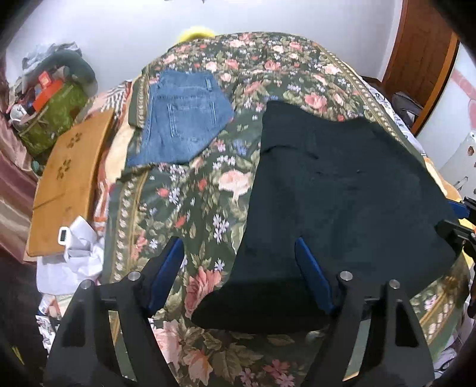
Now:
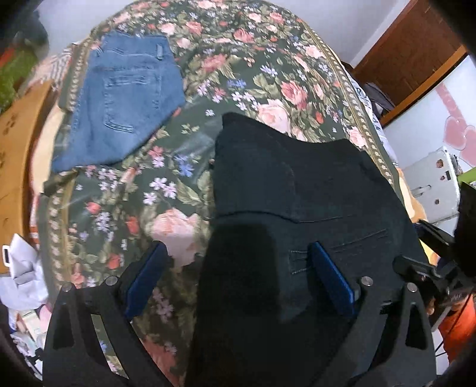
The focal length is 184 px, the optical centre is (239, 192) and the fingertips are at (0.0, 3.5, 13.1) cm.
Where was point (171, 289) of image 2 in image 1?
[228, 212]
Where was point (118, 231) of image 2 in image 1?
[187, 198]
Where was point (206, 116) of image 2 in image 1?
[252, 120]
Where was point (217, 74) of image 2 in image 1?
[256, 93]
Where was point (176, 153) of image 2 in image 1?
[234, 142]
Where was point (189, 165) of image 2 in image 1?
[243, 148]
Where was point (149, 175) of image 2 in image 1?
[215, 155]
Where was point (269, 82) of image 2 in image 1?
[295, 95]
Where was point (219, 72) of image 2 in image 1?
[257, 91]
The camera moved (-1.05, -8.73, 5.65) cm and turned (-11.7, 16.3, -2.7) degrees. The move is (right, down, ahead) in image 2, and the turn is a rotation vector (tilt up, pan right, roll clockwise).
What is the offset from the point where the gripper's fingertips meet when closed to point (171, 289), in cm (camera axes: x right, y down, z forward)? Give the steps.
Same point in image 1: (228, 212)
Lens distortion: too large to triangulate
Estimated depth ≈ 11.1 cm
Right of the camera ≈ -4.8 cm
Down from the camera ≈ 6.9 cm
From the fingertips = (right, down, depth) − fingertips = (-4.8, 6.9, 11.1) − (0.0, 3.5, 13.1) = (-4.8, 3.4, -2.0) cm
Would closing now pinch that exact spot? no
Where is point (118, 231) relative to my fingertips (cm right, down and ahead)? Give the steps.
Same point in image 1: (187, 198)
Lens distortion: too large to triangulate
Estimated depth ≈ 16.1 cm
Right of the camera ≈ -12.8 cm
Down from the camera ≈ 4.2 cm
From the fingertips = (right, down, depth) − fingertips = (-12.8, 4.2, 16.1) − (0.0, 3.5, 13.1) = (-12.8, 0.7, 3.0) cm
Would closing now pinch that exact spot? no
